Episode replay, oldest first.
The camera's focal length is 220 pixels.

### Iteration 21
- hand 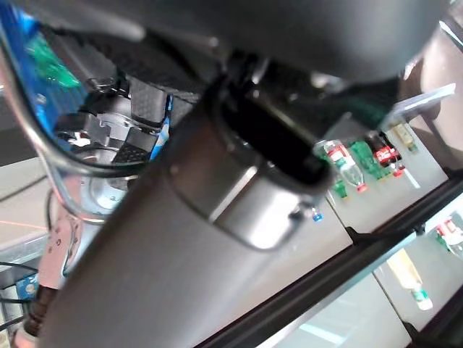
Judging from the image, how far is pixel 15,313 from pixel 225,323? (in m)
around 0.567 m
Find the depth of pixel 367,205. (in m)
around 1.042 m

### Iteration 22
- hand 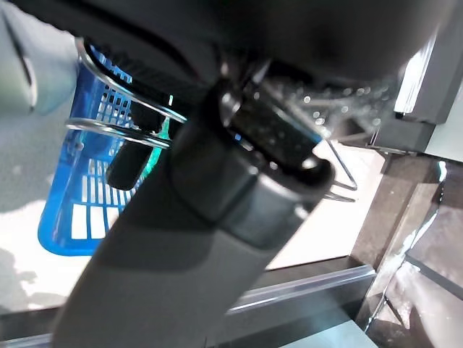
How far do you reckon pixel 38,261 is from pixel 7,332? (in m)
around 0.187 m
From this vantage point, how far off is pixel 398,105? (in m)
around 0.631 m
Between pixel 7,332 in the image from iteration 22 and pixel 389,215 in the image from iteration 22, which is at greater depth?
pixel 389,215 in the image from iteration 22
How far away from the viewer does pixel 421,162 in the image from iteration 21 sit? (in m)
around 1.232 m
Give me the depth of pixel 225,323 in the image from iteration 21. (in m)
around 0.656 m
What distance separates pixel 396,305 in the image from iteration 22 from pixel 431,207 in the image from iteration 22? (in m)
around 0.533 m
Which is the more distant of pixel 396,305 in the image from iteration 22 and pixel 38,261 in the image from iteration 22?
pixel 396,305 in the image from iteration 22
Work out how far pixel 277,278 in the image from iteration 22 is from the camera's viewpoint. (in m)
around 0.897 m
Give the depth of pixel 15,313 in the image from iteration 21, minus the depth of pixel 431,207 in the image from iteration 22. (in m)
-0.430 m
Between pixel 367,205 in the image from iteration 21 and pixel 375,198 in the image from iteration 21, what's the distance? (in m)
around 0.077 m
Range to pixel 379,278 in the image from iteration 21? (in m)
around 0.936 m
